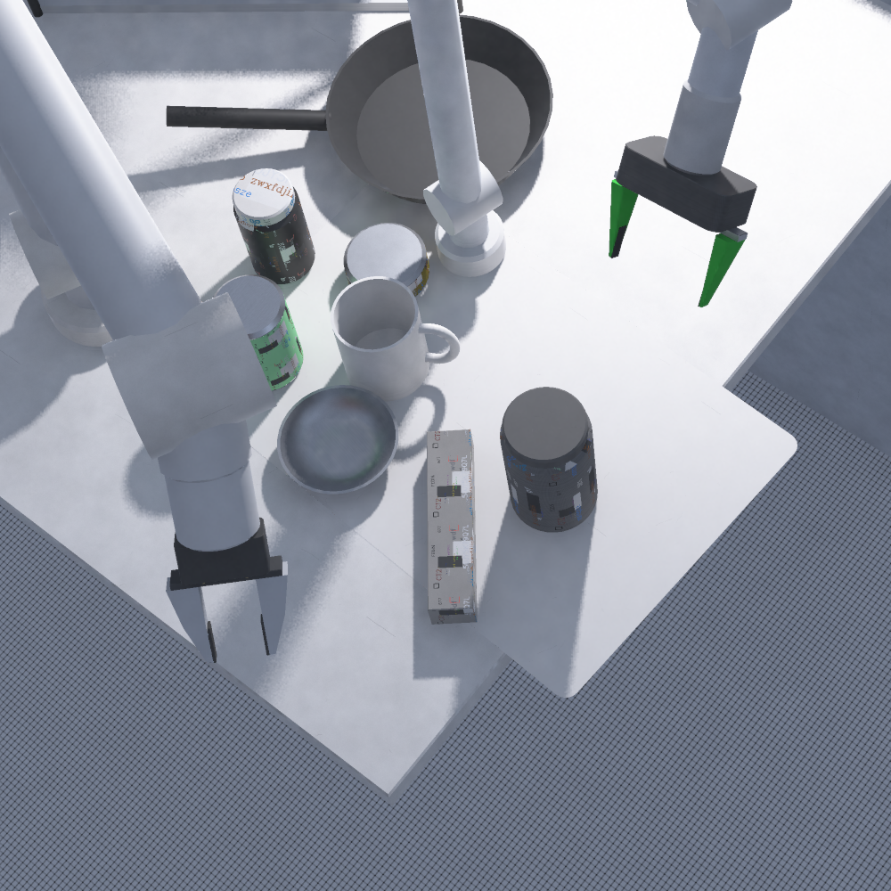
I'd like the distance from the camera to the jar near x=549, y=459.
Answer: 1.7 meters
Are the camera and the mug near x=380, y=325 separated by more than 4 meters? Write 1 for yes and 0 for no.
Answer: 0
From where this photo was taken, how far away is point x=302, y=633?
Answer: 1.8 meters
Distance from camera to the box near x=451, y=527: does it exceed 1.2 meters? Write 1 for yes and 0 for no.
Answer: 1
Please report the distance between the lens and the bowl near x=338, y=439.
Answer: 1.9 meters
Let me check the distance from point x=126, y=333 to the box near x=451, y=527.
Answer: 0.5 meters
